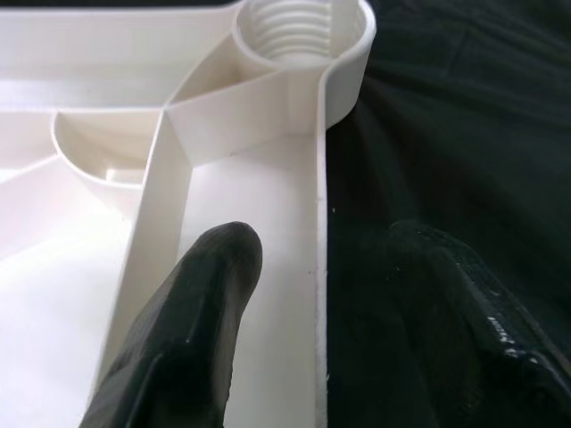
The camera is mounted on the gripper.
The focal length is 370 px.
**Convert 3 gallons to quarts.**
Three gallons is equal to 12 quarts.

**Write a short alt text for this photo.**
Dark gripper fingers over a white divided tray

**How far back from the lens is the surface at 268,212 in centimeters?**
15.8 centimeters.

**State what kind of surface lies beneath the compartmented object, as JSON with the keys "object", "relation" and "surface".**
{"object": "compartmented tray", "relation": "on", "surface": "black cloth"}

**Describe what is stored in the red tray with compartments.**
The tray is white, and looks empty.

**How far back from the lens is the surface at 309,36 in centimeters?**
19.7 centimeters.

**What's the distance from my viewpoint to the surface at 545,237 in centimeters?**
15.0 centimeters.

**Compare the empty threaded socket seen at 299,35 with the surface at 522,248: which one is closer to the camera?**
The surface at 522,248.

